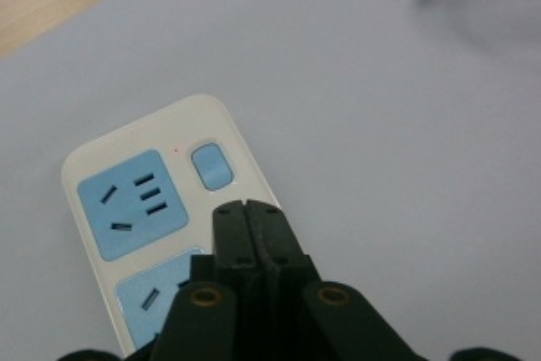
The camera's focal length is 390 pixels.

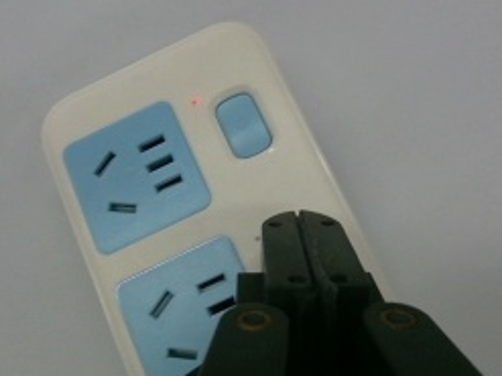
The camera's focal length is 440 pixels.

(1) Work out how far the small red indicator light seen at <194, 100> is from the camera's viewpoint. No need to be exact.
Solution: 124 mm
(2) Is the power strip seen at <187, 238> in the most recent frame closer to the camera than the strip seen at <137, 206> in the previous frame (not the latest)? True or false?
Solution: true
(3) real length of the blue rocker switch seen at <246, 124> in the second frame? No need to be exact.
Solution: 18 mm
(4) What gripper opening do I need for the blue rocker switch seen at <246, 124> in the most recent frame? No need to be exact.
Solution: 12 mm
